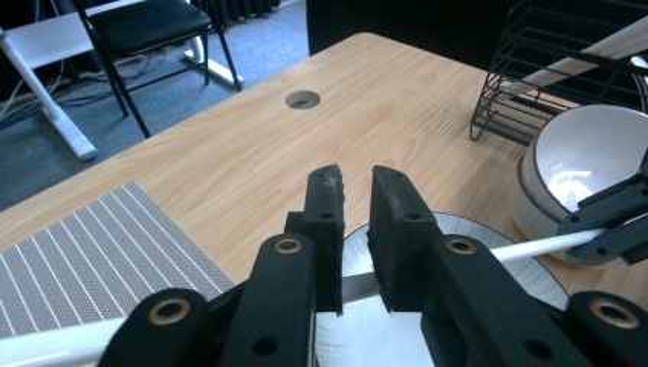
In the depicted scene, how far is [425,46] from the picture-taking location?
1413mm

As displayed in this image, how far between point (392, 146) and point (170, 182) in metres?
0.256

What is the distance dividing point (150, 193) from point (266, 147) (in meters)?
0.136

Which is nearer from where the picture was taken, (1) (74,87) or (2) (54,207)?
(2) (54,207)

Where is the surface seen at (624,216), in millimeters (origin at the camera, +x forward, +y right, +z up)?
(136, 124, -13)

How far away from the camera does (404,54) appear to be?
0.564 m

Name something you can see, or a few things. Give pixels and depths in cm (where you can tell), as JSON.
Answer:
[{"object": "stick", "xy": [534, 246]}, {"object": "white bowl", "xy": [579, 153], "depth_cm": 27.0}]

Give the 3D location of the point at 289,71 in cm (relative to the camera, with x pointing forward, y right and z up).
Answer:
(53.0, -5.5, 18.1)

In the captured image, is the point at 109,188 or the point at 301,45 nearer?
the point at 109,188

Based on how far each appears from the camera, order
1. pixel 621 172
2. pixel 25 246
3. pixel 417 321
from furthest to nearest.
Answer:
pixel 25 246 > pixel 621 172 > pixel 417 321

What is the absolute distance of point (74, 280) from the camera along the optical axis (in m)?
0.282

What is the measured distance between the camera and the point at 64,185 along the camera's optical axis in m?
0.360

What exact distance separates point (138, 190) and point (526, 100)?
0.460 m

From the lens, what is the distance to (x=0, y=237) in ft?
1.028

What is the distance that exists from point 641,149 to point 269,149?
0.344 m

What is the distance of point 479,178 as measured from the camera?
36.0cm

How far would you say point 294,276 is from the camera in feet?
0.204

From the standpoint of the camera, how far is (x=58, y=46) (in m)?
1.380
